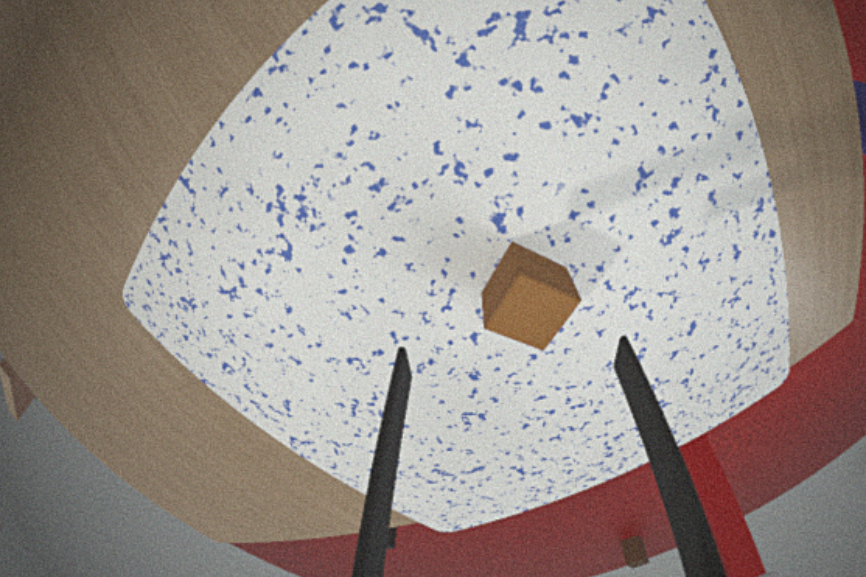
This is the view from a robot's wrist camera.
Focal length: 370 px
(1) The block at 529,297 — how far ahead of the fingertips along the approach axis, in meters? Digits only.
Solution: 0.046
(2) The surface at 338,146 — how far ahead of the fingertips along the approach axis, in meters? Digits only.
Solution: 0.080
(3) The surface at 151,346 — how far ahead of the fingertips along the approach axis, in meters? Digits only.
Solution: 0.078
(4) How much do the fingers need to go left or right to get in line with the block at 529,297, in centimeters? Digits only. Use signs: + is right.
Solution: 1.1
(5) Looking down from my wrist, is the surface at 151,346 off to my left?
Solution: Yes.
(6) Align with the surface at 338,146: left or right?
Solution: left
